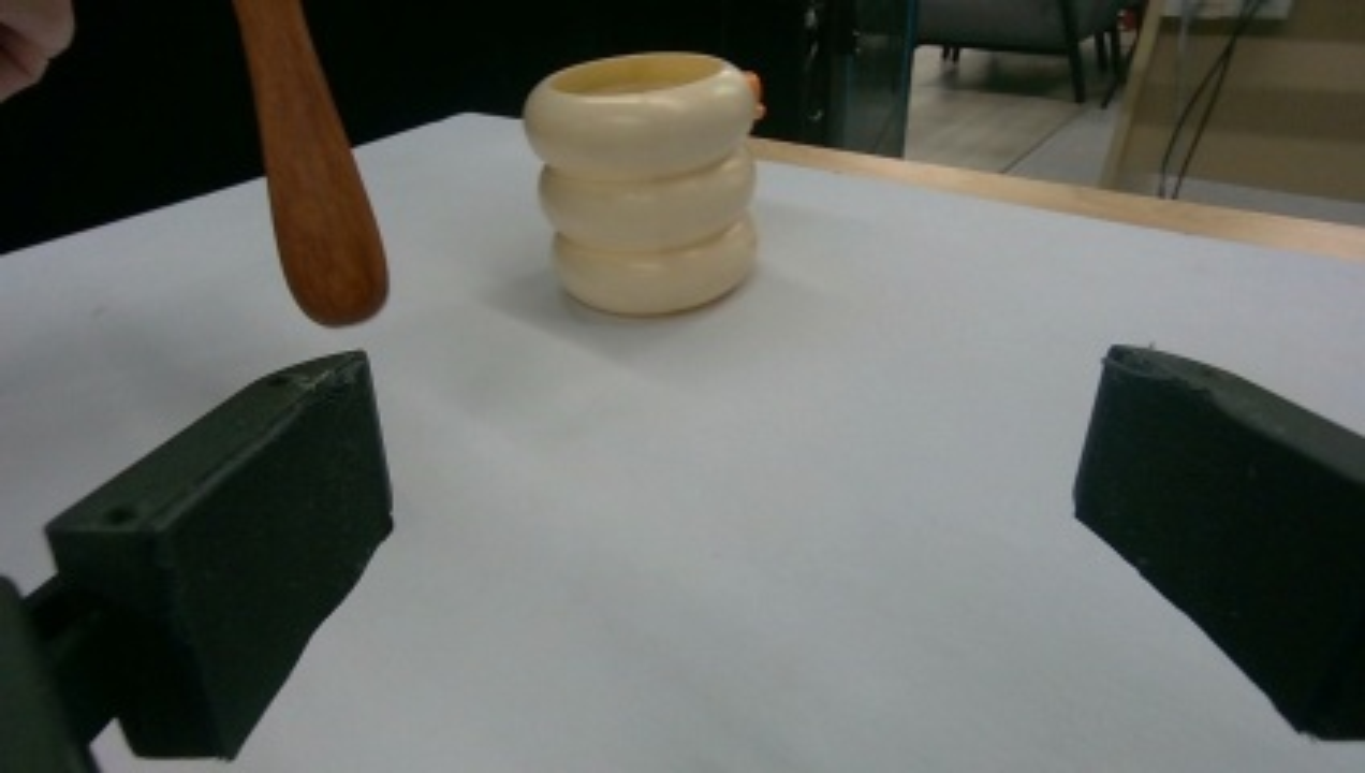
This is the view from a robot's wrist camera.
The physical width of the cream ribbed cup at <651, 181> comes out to 3.8 inches.
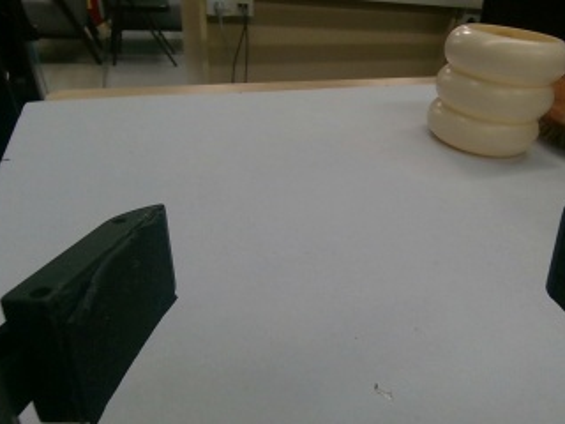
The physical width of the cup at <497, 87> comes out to 4.0 inches.
